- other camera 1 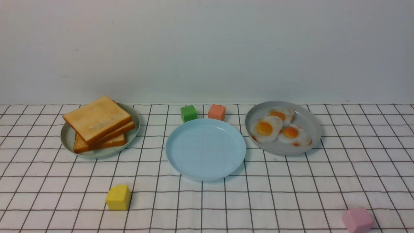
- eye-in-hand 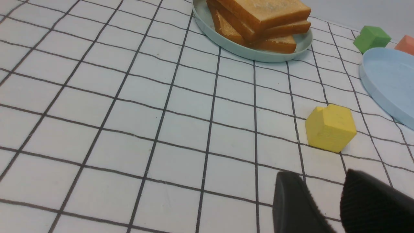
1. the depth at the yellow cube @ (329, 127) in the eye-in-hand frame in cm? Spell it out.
Twenty-eight centimetres.
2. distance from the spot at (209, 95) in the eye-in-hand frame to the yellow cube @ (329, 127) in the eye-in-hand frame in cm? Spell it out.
Thirteen centimetres.
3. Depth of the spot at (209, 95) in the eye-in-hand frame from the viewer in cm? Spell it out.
Thirty-two centimetres.
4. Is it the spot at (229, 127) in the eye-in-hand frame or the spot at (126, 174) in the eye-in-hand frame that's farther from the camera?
The spot at (229, 127) in the eye-in-hand frame.
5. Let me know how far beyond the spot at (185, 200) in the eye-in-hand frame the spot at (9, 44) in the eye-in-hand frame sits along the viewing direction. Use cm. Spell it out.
Seven centimetres.
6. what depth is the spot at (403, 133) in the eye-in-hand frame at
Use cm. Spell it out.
Thirty-six centimetres.
